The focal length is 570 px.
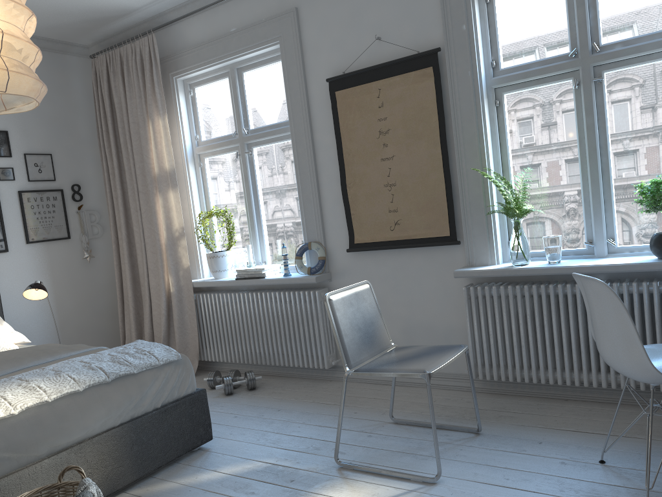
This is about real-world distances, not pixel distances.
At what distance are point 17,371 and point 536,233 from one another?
291 centimetres

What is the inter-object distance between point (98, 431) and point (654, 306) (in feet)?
8.69

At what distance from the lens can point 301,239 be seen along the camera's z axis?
4.21 meters

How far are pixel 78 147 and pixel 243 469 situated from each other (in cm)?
340

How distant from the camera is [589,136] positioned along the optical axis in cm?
301

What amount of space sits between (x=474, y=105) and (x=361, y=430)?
189cm

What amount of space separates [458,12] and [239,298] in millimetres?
2434

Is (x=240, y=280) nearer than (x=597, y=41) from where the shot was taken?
No

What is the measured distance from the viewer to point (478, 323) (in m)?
3.30

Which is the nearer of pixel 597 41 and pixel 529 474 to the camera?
pixel 529 474

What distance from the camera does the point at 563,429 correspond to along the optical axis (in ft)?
9.04

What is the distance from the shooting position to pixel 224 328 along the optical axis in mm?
4397

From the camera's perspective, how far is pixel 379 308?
9.75 feet

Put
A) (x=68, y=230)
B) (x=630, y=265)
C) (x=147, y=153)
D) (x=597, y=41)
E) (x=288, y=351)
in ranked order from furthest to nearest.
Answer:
(x=68, y=230), (x=147, y=153), (x=288, y=351), (x=597, y=41), (x=630, y=265)

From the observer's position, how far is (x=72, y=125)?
4.87 m

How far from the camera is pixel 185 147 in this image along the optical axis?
4577mm

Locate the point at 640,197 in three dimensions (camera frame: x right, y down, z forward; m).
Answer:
(1.60, -0.32, 2.96)

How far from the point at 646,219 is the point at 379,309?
1.46 metres

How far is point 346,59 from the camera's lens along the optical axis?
3663 millimetres

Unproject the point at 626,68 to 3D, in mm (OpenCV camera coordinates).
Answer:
(1496, -966, 2906)

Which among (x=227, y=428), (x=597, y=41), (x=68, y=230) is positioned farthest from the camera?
(x=68, y=230)

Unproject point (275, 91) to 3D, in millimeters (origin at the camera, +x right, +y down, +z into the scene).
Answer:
(-406, -1215, 4162)

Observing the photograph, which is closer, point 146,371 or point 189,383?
point 146,371
